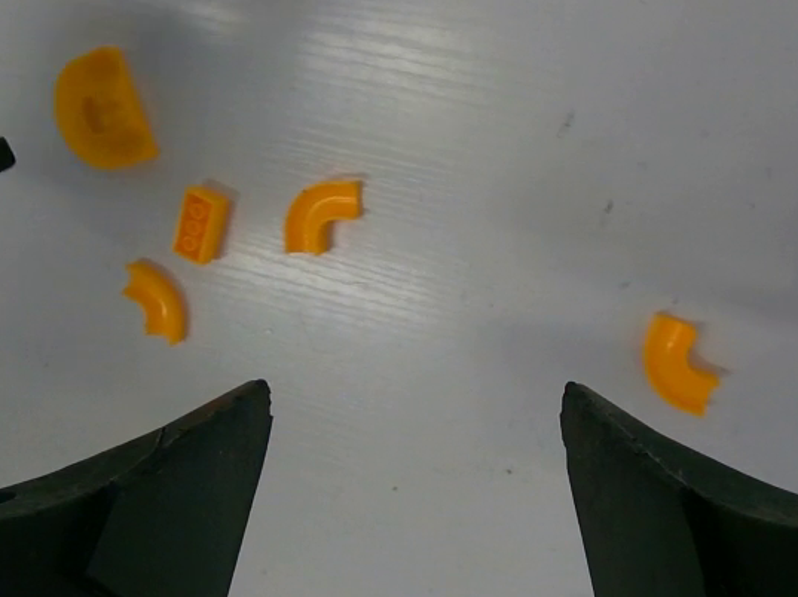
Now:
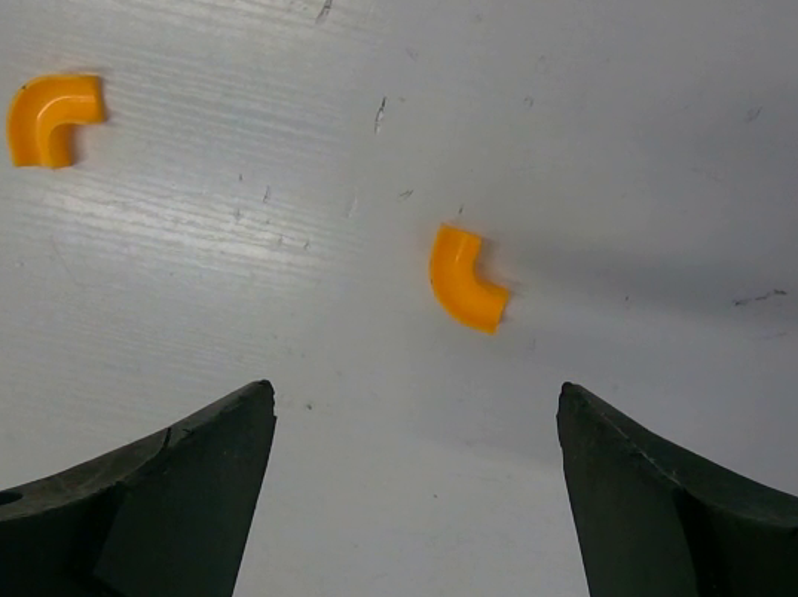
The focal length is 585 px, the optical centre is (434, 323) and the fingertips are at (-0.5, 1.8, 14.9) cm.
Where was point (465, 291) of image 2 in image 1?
[677, 376]
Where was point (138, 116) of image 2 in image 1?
[389, 213]
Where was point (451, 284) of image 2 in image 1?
[663, 368]
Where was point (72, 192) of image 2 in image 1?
[322, 273]
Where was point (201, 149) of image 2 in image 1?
[439, 241]
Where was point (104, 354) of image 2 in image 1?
[327, 410]
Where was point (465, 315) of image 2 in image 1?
[676, 398]
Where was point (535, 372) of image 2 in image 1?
[737, 453]
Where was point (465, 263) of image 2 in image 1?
[678, 350]
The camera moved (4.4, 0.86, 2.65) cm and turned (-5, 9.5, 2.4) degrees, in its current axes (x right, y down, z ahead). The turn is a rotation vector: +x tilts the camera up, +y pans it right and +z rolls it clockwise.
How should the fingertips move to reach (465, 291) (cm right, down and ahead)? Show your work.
Same point in image 1: (677, 376)
Lens distortion: small
Corrected for the turn = (677, 376) rotated by (5, -9.5, -2.4) degrees = (570, 316)
Parallax in x = 570 - 465 = 105 px
Pixels from centre = 570 - 434 = 136 px
Depth = (focal length · move right - pixels from centre · move ahead) / parallax = (585 · 4.4 - 136 · 2.65) / 105 = (2574 - 360.4) / 105 = 2213.6 / 105 = 21.1 cm
Right of the camera = (x - centre x) · depth / focal length = (465 - 434) · 21.1 / 585 = 1.1 cm
Down from the camera = (y - centre y) · depth / focal length = (291 - 323) · 21.1 / 585 = -1.2 cm
Offset = (right, down, depth) - fingertips = (1.1, -1.2, 21.1) - (-0.5, 1.8, 14.9) = (1.6, -3.0, 6.2) cm
Between the fingers? no
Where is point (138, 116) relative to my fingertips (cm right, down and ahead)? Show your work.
Same point in image 1: (389, 213)
Lens distortion: small
Corrected for the turn = (389, 213) rotated by (5, -9.5, -2.4) degrees = (281, 159)
Parallax in x = 281 - 138 = 143 px
Pixels from centre = 281 - 434 = -153 px
Depth = (focal length · move right - pixels from centre · move ahead) / parallax = (585 · 4.4 - (-153) · 2.65) / 143 = (2574 - (-405.45)) / 143 = 2979.45 / 143 = 20.8 cm
Right of the camera ≈ -10.6 cm
Down from the camera ≈ -7.5 cm
Offset = (right, down, depth) - fingertips = (-10.6, -7.5, 20.8) - (-0.5, 1.8, 14.9) = (-10.1, -9.3, 5.9) cm
Between the fingers? no
